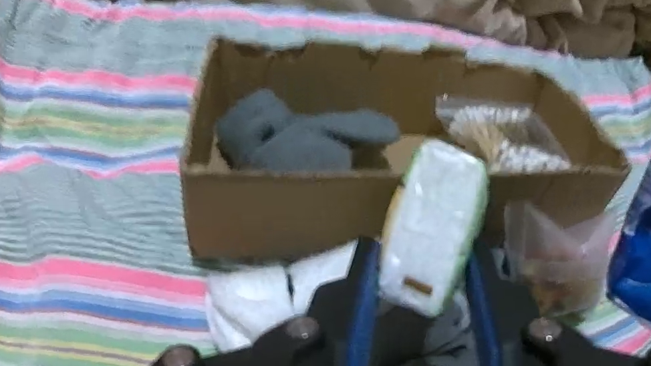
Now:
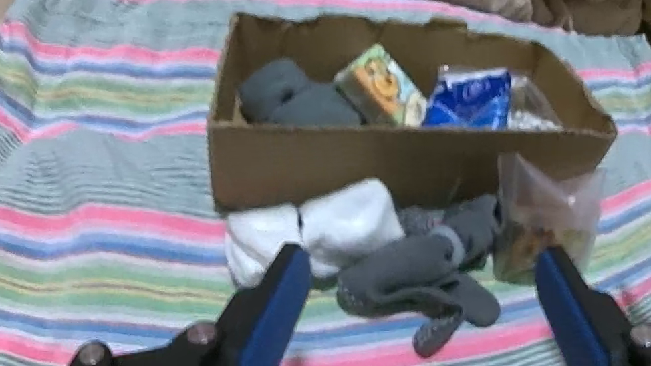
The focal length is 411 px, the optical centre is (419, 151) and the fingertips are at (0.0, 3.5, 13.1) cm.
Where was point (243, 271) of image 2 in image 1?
[228, 344]
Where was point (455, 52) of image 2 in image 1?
[453, 82]
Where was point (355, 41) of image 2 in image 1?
[345, 70]
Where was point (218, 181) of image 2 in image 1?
[194, 234]
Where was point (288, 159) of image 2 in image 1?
[273, 209]
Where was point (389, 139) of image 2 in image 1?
[387, 187]
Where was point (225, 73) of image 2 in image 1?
[202, 106]
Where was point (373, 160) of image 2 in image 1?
[370, 212]
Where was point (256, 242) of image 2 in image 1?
[242, 314]
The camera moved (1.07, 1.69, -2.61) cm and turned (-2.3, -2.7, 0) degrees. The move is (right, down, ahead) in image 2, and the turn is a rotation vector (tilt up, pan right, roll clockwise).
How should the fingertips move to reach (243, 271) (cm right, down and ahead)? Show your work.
In image 1: (228, 344)
Lens distortion: too large to triangulate
Estimated depth ~ 17.7 cm
Right of the camera ~ -8.4 cm
Down from the camera ~ 5.7 cm
From the fingertips = (right, down, depth) - fingertips = (-8.4, 5.7, 17.7) - (0.0, 3.5, 13.1) = (-8.4, 2.2, 4.6) cm
Would the fingertips close on that exact spot? no
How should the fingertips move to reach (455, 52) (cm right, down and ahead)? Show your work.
In image 1: (453, 82)
Lens distortion: small
With the camera's turn undone = (453, 82) rotated by (2.3, 2.7, 0) degrees = (473, 65)
Disparity in x = 473 - 455 = 18 px
Pixels from centre = 473 - 419 = 54 px
Depth = (focal length * move right - pixels from centre * move ahead) / disparity = (411 * 1.07 - 54 * (-2.61)) / 18 = (439.77 - (-140.94)) / 18 = 580.71 / 18 = 32.3 cm
Right of the camera = (x - centre x) * depth / focal length = (455 - 419) * 32.3 / 411 = 2.8 cm
Down from the camera = (y - centre y) * depth / focal length = (52 - 151) * 32.3 / 411 = -7.8 cm
From the fingertips = (right, down, depth) - fingertips = (2.8, -7.8, 32.3) - (0.0, 3.5, 13.1) = (2.8, -11.3, 19.2) cm
Would the fingertips close on that exact spot? no
